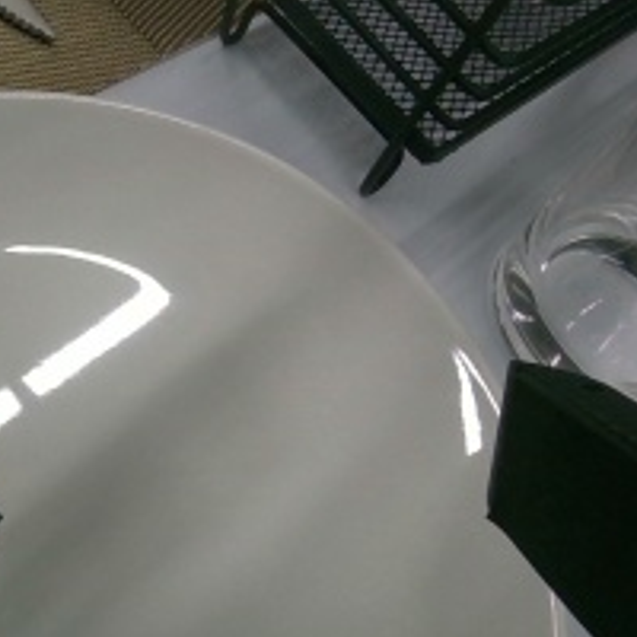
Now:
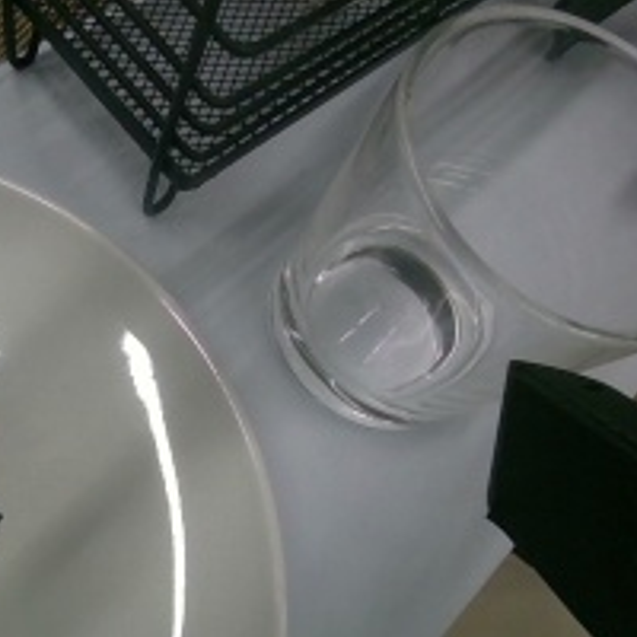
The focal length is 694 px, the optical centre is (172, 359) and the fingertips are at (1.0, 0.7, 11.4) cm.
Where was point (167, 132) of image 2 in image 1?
[422, 98]
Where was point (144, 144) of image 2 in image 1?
[378, 117]
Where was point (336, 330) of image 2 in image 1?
[564, 318]
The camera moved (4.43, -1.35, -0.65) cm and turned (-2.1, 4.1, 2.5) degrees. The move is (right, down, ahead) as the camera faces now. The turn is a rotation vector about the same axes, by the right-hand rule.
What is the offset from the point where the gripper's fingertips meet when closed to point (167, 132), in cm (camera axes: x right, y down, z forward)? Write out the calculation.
Match in image 1: (422, 98)
Lens distortion: small
Corrected for the turn = (422, 98) rotated by (2.1, -4.1, -2.5) degrees = (358, 65)
Shift in x = 358 - 167 = 191 px
Pixels from centre = 358 - 172 = 186 px
Depth = (focal length * move right - pixels from centre * move ahead) / shift = (694 * 4.43 - 186 * (-0.65)) / 191 = (3074.42 - (-120.9)) / 191 = 3195.32 / 191 = 16.7 cm
Right of the camera = (x - centre x) * depth / focal length = (167 - 172) * 16.7 / 694 = -0.1 cm
Down from the camera = (y - centre y) * depth / focal length = (132 - 359) * 16.7 / 694 = -5.5 cm
From the fingertips = (right, down, depth) - fingertips = (-0.1, -5.5, 16.7) - (1.0, 0.7, 11.4) = (-1.1, -6.2, 5.3) cm
Between the fingers? no
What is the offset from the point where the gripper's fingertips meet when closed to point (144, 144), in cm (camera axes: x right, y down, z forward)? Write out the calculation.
Match in image 1: (378, 117)
Lens distortion: small
Corrected for the turn = (378, 117) rotated by (2.1, -4.1, -2.5) degrees = (316, 85)
Shift in x = 316 - 144 = 172 px
Pixels from centre = 316 - 172 = 144 px
Depth = (focal length * move right - pixels from centre * move ahead) / shift = (694 * 4.43 - 144 * (-0.65)) / 172 = (3074.42 - (-93.6)) / 172 = 3168.02 / 172 = 18.4 cm
Right of the camera = (x - centre x) * depth / focal length = (144 - 172) * 18.4 / 694 = -0.7 cm
Down from the camera = (y - centre y) * depth / focal length = (144 - 359) * 18.4 / 694 = -5.7 cm
From the fingertips = (right, down, depth) - fingertips = (-0.7, -5.7, 18.4) - (1.0, 0.7, 11.4) = (-1.7, -6.4, 7.0) cm
Between the fingers? no
